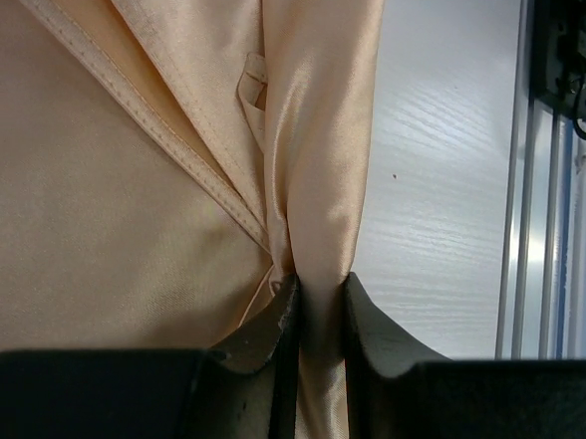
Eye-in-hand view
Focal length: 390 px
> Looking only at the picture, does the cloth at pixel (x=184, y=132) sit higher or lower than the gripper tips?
Higher.
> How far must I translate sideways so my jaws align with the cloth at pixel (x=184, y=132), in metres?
0.048 m to the left.
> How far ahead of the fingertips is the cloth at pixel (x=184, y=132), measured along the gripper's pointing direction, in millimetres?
35 mm.
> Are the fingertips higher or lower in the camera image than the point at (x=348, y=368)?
Higher.
